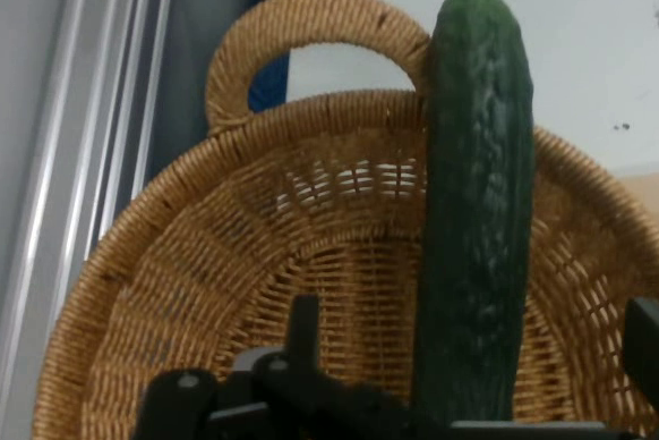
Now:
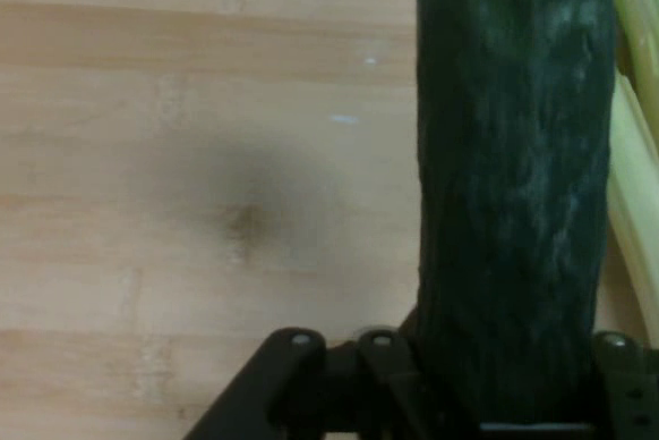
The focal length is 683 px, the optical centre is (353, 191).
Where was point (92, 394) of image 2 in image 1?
out of view
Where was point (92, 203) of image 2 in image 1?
out of view
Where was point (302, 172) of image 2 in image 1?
out of view
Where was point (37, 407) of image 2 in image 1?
out of view
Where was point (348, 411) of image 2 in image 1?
out of view
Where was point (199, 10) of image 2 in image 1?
out of view
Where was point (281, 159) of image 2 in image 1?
out of view
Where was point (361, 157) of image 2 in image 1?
out of view
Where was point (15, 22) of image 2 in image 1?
out of view
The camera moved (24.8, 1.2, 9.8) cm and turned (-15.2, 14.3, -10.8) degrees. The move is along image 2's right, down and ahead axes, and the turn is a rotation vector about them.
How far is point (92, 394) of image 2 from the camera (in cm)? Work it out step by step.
Match in image 1: out of view, so can't triangulate
Depth by eye ≈ 24.6 cm
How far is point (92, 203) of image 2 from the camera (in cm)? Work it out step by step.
Match in image 1: out of view, so can't triangulate
Depth by eye ≈ 25.4 cm
